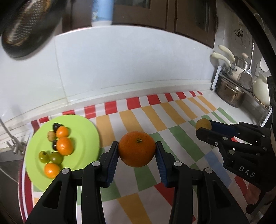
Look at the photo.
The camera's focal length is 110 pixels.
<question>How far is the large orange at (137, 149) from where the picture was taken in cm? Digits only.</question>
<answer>9.3</answer>
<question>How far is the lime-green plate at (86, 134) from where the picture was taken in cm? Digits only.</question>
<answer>22.8</answer>
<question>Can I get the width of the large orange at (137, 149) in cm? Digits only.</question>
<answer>3.8</answer>
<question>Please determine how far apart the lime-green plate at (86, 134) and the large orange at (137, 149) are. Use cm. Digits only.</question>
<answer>18.1</answer>
